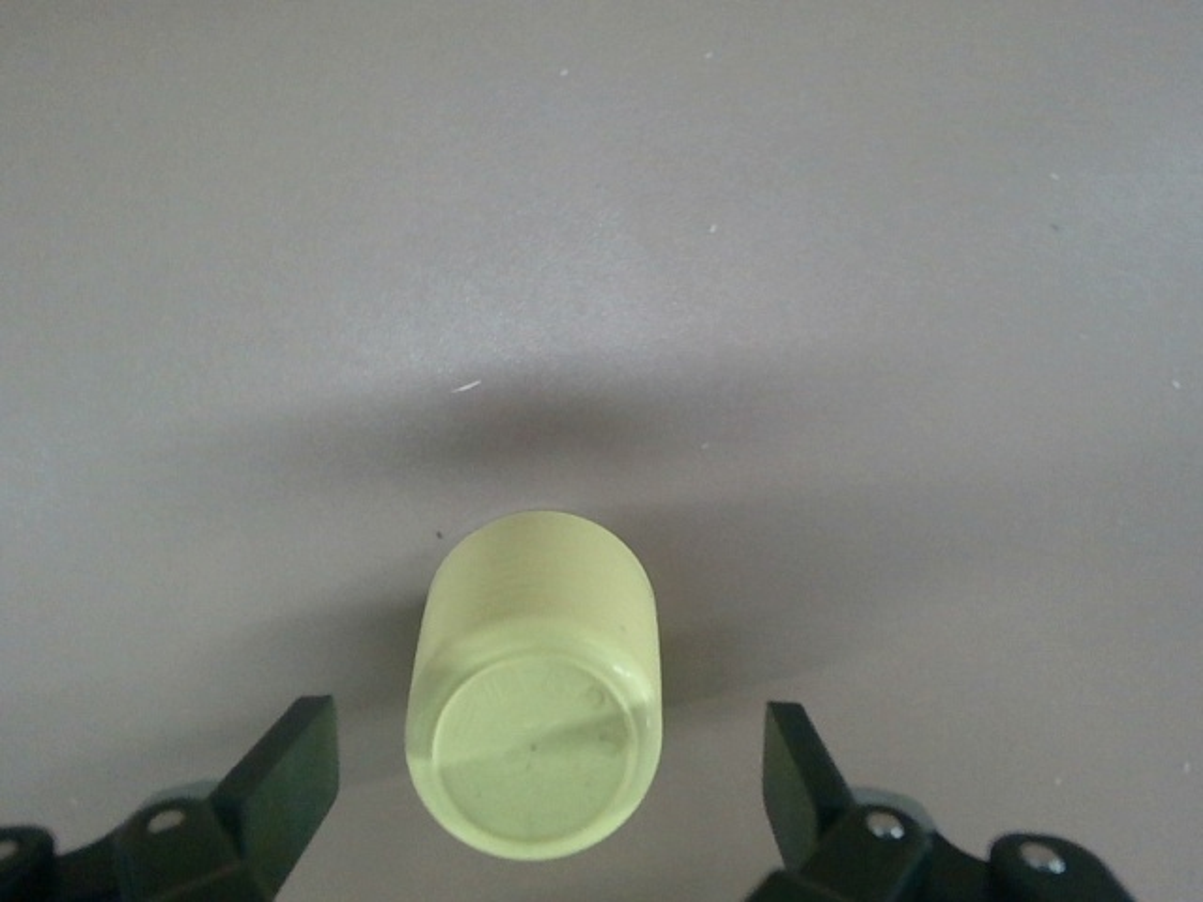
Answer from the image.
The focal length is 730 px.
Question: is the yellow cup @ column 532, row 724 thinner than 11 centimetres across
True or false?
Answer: True

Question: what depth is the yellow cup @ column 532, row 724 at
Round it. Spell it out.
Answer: Fifteen centimetres

